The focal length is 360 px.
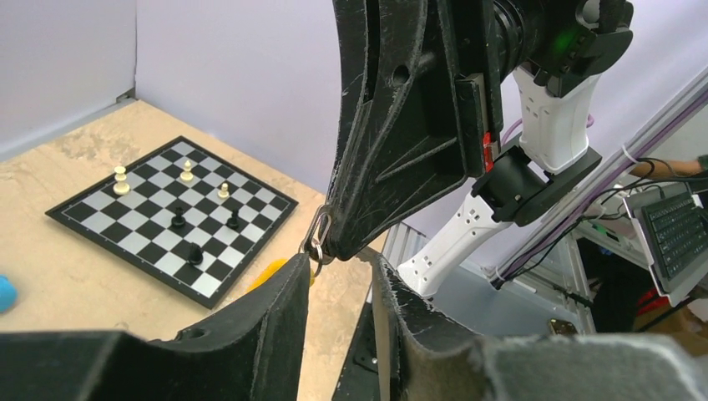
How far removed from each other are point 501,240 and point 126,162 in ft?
2.786

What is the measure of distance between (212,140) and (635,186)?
0.910m

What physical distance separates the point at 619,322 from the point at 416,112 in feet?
8.630

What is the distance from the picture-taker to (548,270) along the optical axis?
3.391 feet

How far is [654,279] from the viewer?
59.1 cm

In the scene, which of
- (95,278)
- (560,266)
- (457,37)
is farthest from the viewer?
(560,266)

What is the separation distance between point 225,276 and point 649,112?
78.8cm

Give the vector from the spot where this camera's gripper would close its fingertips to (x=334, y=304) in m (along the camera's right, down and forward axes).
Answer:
(-0.041, 0.170, 0.544)

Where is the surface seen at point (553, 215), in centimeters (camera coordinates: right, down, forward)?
(41.5, 2.6, 76.5)

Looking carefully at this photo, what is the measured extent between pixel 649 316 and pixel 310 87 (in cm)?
242.5

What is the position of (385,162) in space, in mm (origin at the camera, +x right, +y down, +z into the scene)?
(11, -18, 160)

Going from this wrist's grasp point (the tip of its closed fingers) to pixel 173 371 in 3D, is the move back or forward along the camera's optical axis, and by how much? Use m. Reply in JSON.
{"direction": "back", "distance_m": 0.107}

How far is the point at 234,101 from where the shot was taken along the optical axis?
2.821ft

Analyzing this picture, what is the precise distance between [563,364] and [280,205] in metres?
0.784

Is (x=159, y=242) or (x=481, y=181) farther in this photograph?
(x=159, y=242)

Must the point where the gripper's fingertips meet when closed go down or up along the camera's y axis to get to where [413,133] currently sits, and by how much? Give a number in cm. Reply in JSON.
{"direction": "up", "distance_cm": 5.7}

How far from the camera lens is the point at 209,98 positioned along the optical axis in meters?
0.872

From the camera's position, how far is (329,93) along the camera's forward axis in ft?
2.559

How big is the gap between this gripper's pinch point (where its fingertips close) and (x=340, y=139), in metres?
0.056

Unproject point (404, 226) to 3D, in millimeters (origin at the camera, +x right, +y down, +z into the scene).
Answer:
(116, 60, 925)

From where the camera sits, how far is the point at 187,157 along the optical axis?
784 mm

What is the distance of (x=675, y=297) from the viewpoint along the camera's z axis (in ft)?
1.951

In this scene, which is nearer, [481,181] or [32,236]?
[481,181]

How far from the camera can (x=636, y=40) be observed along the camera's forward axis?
22.16 inches

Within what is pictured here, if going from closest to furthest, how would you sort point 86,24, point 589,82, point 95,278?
point 589,82 → point 95,278 → point 86,24

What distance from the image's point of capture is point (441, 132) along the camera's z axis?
174 millimetres

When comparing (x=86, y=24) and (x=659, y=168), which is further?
(x=86, y=24)
